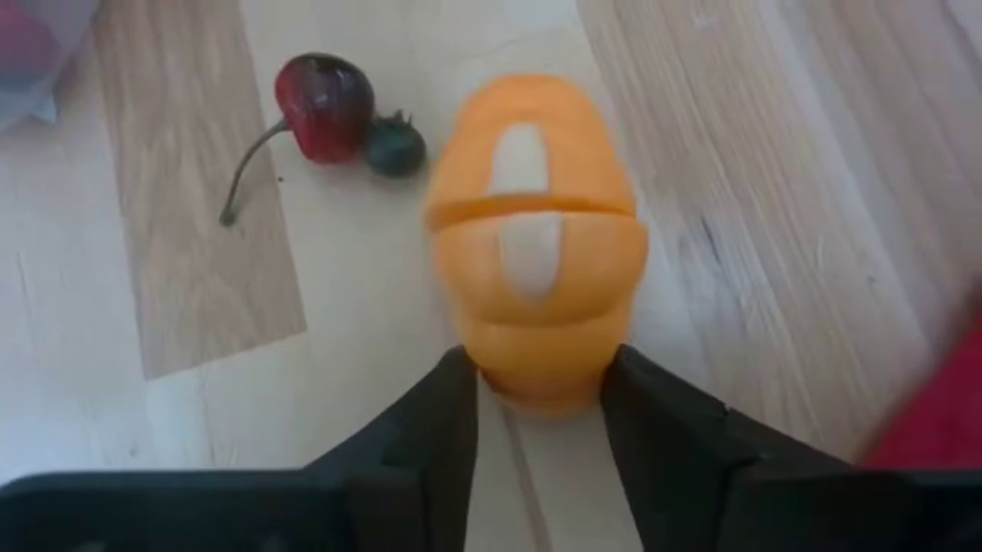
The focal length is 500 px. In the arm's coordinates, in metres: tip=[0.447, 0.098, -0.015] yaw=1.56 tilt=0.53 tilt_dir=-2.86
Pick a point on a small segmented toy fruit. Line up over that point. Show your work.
Small segmented toy fruit: at (536, 247)
Where the gripper would land: (542, 364)
Error right in the image ≈ 0.002 m
Error up in the image ≈ 0.019 m
Image right, in the arm's axes = (cos(yaw), sin(yaw)) = (cos(1.56), sin(1.56)) = (0.011, 1.000)
Image up, in the arm's axes = (-sin(yaw), cos(yaw)) = (-1.000, 0.011)
Move = error right × image right + error up × image up = 0.002 × (0.011, 1.000) + 0.019 × (-1.000, 0.011) = (-0.019, 0.002) m
Goal = tip + move = (0.447, 0.098) + (-0.019, 0.002) = (0.428, 0.100) m
Length of the move = √((-0.019)² + 0.002²) = 0.019 m
Lined up to begin with (within 0.02 m)? 0.019 < 0.02, so yes
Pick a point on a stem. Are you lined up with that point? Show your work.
Stem: at (261, 144)
Where the gripper would land: (542, 364)
Error right in the image ≈ -0.067 m
Error up in the image ≈ 0.052 m
Image right, in the arm's axes = (cos(yaw), sin(yaw)) = (cos(1.56), sin(1.56)) = (0.011, 1.000)
Image up, in the arm's axes = (-sin(yaw), cos(yaw)) = (-1.000, 0.011)
Move = error right × image right + error up × image up = -0.067 × (0.011, 1.000) + 0.052 × (-1.000, 0.011) = (-0.053, -0.066) m
Goal = tip + move = (0.447, 0.098) + (-0.053, -0.066) = (0.394, 0.032) m
Length of the move = √((-0.053)² + (-0.066)²) = 0.085 m
Lined up (within 0.02 m)? 0.085 ≥ 0.02, so no
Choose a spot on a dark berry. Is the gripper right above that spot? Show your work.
Dark berry: at (395, 147)
Where the gripper would land: (542, 364)
Error right in the image ≈ -0.030 m
Error up in the image ≈ 0.047 m
Image right, in the arm's axes = (cos(yaw), sin(yaw)) = (cos(1.56), sin(1.56)) = (0.011, 1.000)
Image up, in the arm's axes = (-sin(yaw), cos(yaw)) = (-1.000, 0.011)
Move = error right × image right + error up × image up = -0.030 × (0.011, 1.000) + 0.047 × (-1.000, 0.011) = (-0.047, -0.029) m
Goal = tip + move = (0.447, 0.098) + (-0.047, -0.029) = (0.400, 0.069) m
Length of the move = √((-0.047)² + (-0.029)²) = 0.055 m
Lined up (within 0.02 m)? 0.055 ≥ 0.02, so no
